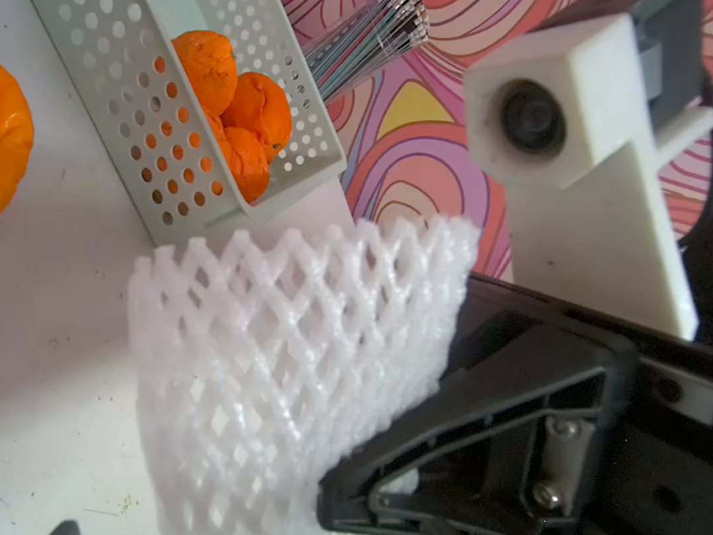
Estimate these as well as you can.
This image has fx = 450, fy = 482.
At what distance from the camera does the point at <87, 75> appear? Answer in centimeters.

I'd say 25.7 centimetres.

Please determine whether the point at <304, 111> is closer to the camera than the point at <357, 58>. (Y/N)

Y

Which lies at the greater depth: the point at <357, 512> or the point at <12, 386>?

Looks like the point at <12, 386>.

